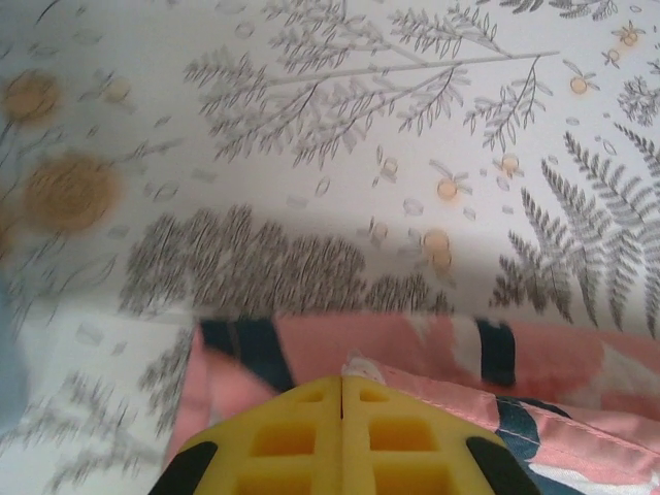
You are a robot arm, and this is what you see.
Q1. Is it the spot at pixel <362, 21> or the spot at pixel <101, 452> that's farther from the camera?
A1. spot at pixel <362, 21>

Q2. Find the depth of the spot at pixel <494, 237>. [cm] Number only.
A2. 17.3

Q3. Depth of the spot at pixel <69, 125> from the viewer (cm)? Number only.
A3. 14.8

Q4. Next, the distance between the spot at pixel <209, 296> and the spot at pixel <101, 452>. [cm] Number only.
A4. 6.4

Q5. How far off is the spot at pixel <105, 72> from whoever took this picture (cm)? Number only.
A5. 15.2

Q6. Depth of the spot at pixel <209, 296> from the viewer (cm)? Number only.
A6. 15.0

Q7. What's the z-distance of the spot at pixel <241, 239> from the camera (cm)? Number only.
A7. 15.4

